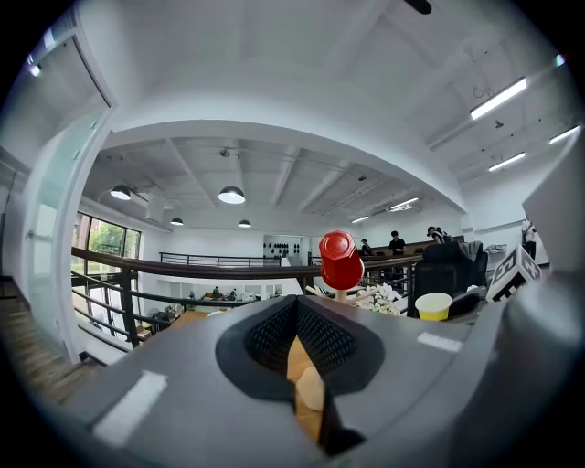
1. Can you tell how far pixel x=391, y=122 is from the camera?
1.73 meters
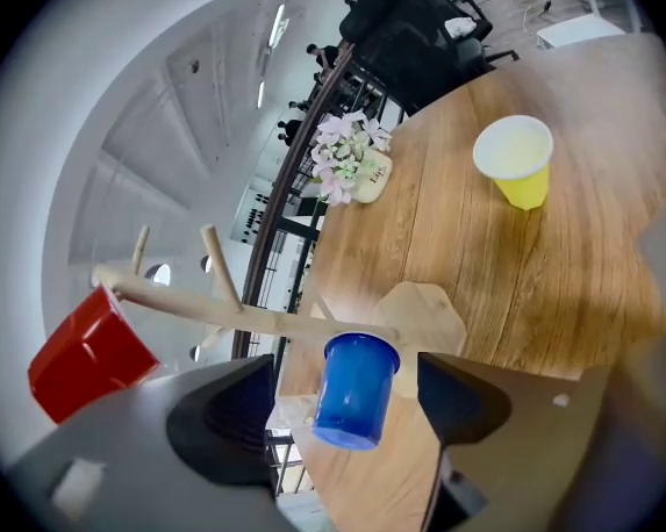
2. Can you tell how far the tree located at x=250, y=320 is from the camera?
0.13 meters
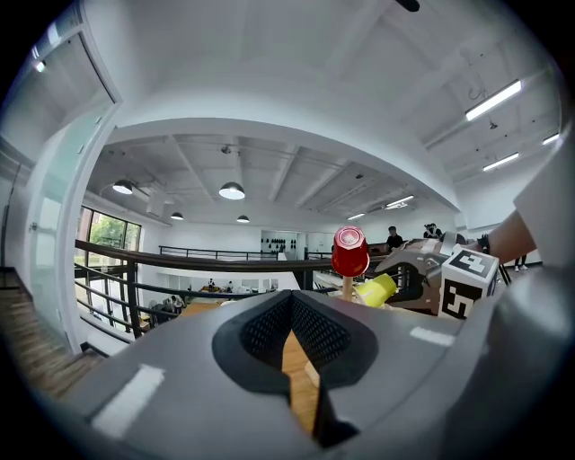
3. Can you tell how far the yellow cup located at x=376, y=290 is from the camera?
0.22 meters
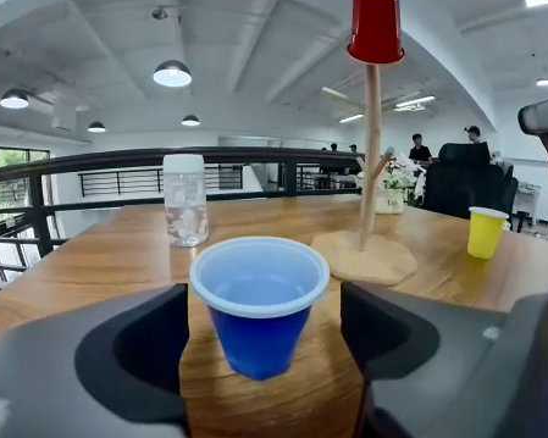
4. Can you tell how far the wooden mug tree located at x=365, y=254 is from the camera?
0.25 meters
